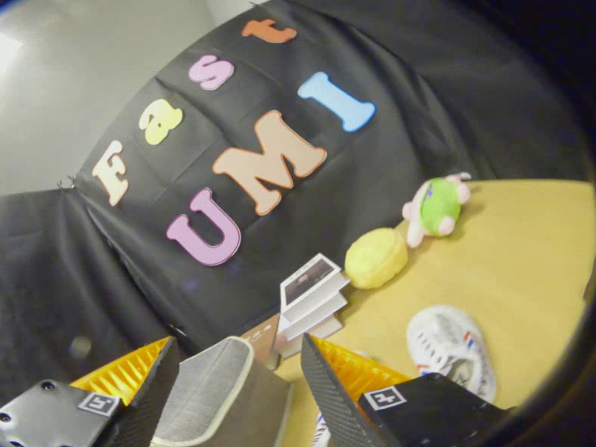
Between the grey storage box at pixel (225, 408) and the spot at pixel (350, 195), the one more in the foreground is the grey storage box at pixel (225, 408).
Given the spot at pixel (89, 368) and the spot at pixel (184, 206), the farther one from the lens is the spot at pixel (184, 206).
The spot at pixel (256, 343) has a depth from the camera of 62.6cm.
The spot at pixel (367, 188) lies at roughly 96.0cm from the camera.
